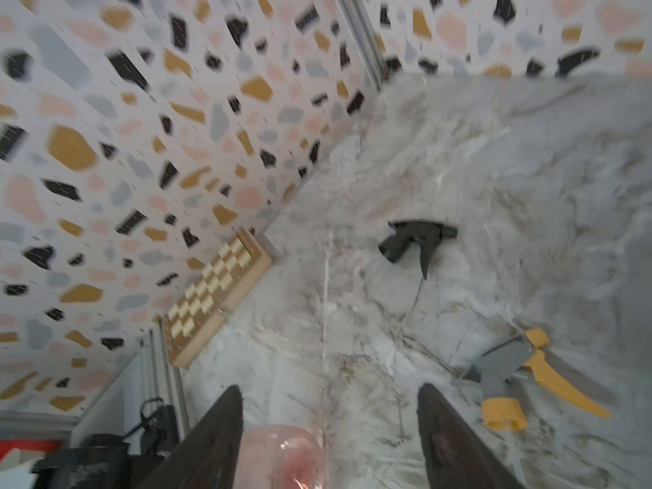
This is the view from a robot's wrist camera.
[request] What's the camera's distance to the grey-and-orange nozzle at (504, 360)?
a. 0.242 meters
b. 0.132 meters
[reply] a
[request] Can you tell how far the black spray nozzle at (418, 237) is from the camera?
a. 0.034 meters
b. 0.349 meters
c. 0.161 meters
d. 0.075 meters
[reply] b
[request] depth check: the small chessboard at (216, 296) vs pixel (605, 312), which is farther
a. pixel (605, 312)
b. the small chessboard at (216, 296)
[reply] b
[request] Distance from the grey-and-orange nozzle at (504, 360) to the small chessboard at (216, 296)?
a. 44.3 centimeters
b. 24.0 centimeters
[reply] a
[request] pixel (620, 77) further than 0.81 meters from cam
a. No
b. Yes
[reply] a
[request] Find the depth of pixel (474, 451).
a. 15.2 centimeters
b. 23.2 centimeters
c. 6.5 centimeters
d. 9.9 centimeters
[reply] c
